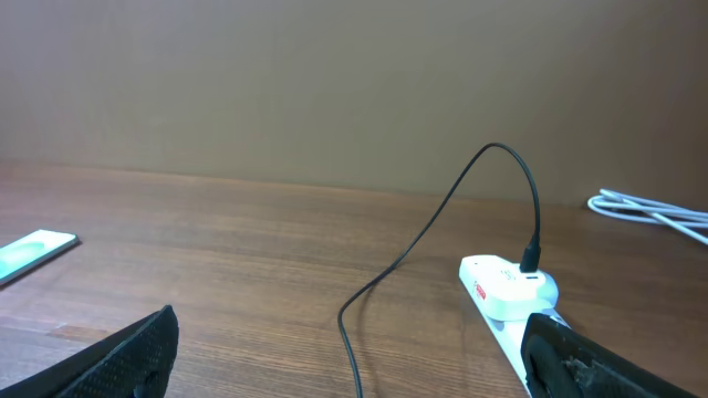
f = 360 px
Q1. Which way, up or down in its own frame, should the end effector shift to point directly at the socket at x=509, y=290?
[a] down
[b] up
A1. [a]

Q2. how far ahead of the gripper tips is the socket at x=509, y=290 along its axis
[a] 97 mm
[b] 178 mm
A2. [b]

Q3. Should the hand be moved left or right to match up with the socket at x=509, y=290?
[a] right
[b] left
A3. [a]

